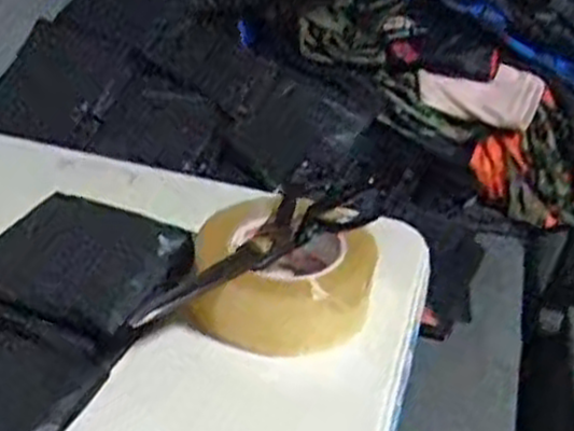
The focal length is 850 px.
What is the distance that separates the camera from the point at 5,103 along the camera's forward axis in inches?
48.22

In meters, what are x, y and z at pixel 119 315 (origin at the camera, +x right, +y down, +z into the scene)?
(-0.108, 0.064, 0.546)

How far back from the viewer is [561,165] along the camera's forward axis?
1418 millimetres

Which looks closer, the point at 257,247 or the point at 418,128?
the point at 257,247

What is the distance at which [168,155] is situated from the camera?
1203mm

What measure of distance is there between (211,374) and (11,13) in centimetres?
81.9

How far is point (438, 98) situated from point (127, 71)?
1.744 ft

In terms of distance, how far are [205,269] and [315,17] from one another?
91.6 centimetres

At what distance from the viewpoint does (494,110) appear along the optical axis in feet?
4.64

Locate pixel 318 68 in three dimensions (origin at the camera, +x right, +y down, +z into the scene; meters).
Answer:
(0.051, -0.241, 1.384)

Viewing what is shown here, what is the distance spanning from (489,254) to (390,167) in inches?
8.10

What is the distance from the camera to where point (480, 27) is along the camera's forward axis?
142.0 centimetres

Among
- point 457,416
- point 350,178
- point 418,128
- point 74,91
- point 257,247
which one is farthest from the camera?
point 418,128

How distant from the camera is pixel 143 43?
1205 millimetres

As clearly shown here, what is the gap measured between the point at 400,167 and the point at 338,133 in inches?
4.24

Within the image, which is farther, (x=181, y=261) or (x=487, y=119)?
(x=487, y=119)

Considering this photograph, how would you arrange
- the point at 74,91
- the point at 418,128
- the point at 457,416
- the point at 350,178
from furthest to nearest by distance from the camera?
the point at 418,128 > the point at 350,178 > the point at 74,91 > the point at 457,416

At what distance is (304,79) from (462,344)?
1.547 feet

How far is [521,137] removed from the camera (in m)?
1.43

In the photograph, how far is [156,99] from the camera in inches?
46.91

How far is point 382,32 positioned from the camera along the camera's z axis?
4.861 feet

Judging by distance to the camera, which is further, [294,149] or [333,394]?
[294,149]

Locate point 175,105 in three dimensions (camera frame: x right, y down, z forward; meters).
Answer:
(-0.158, -0.156, 1.187)
